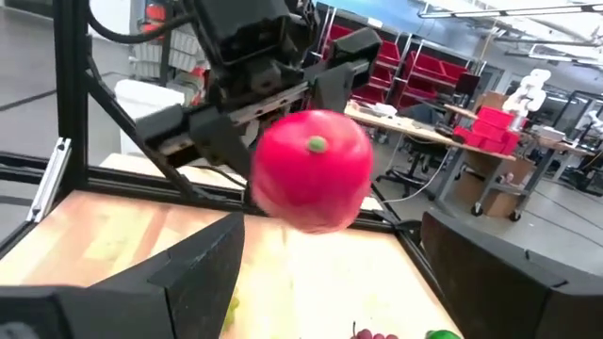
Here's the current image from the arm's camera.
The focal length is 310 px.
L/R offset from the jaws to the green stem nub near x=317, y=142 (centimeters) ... 0.5 left
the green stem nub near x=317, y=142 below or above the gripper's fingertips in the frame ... above
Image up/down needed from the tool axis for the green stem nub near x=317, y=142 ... up
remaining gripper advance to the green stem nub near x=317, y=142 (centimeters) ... 1.7
